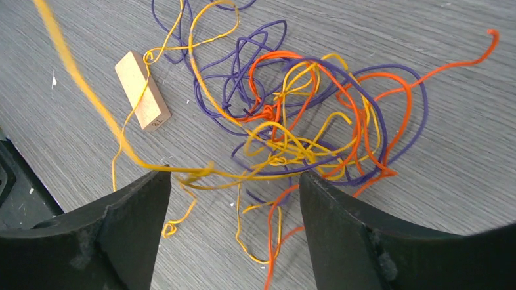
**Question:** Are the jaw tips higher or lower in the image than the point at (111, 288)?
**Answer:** higher

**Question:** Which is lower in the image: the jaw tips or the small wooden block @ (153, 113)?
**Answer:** the jaw tips

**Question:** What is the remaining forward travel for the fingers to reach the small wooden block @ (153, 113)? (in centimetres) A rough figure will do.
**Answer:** 9 cm

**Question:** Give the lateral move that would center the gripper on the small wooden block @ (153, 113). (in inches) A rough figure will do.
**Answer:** 3 in to the left

